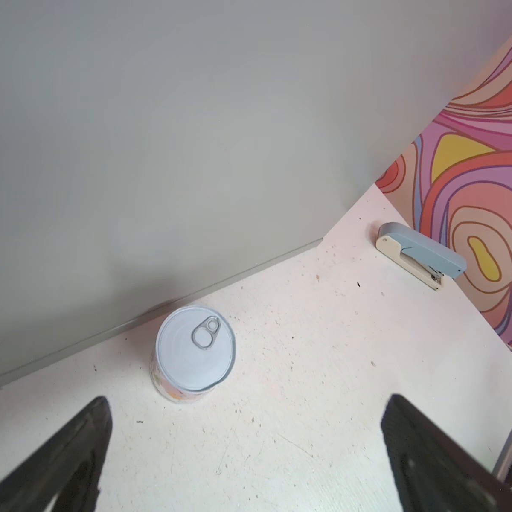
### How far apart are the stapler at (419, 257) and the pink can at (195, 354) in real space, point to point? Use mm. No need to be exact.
444

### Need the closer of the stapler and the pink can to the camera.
pink can

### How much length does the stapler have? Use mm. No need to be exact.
154

